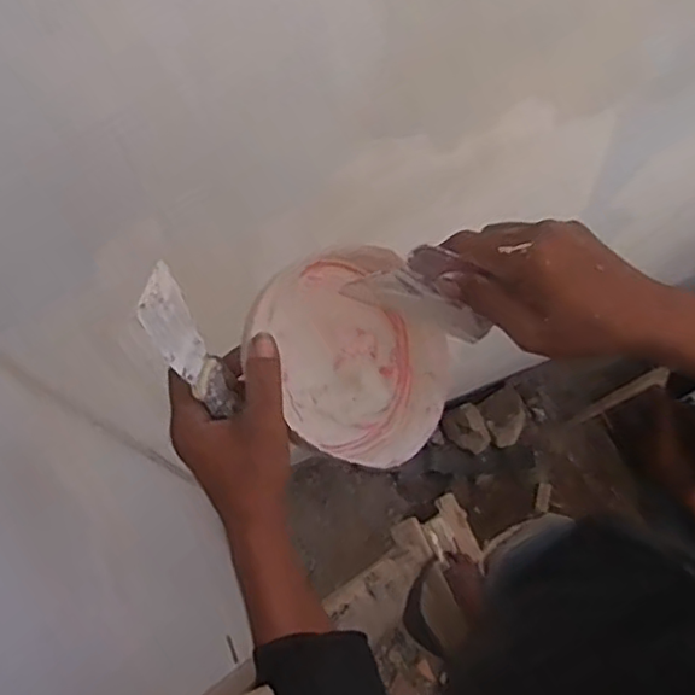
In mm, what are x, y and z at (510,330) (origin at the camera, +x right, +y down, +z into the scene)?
(103, -11, 458)

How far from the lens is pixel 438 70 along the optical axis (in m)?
0.658

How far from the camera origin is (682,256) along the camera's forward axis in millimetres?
1746

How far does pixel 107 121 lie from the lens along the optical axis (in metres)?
0.569

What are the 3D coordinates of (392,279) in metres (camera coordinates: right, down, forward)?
(0.030, -0.046, 0.490)

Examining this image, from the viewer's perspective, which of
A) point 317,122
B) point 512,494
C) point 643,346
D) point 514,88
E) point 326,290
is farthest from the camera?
point 512,494

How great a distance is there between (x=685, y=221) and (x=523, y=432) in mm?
1035

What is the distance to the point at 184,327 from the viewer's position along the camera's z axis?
0.467 m

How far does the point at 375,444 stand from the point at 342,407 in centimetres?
4.3

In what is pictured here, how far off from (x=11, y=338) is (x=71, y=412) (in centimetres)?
22.5

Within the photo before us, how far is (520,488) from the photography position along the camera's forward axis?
2.441 metres

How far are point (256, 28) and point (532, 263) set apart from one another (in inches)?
10.72

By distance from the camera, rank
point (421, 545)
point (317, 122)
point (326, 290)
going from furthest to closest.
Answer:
point (421, 545) → point (317, 122) → point (326, 290)

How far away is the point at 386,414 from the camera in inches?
23.91

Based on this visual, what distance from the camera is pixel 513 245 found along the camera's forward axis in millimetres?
445

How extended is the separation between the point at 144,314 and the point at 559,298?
246 millimetres

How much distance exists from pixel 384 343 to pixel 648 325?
0.775 feet

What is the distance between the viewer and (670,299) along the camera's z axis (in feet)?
1.465

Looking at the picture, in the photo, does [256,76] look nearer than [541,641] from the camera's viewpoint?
No

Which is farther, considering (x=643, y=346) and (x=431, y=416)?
(x=431, y=416)

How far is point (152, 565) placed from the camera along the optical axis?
106.9cm

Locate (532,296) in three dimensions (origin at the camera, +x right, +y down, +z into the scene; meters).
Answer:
(0.112, -0.031, 0.443)

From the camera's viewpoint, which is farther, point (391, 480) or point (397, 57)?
point (391, 480)
